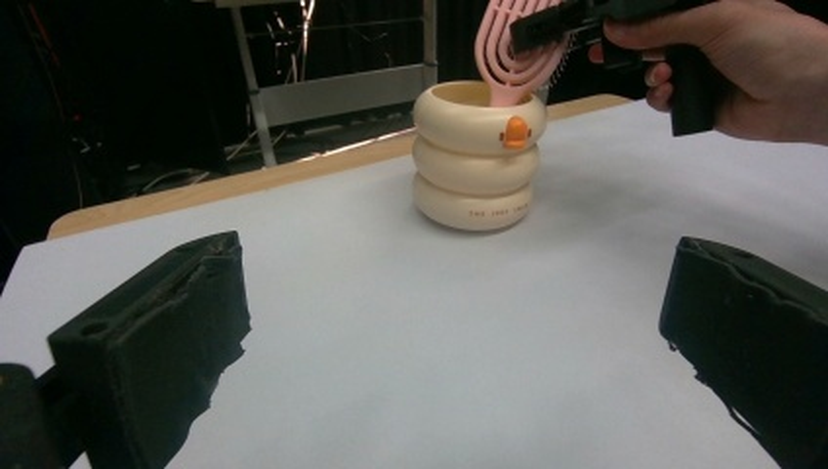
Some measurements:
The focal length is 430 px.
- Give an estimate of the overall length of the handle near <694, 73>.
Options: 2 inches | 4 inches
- 2 inches
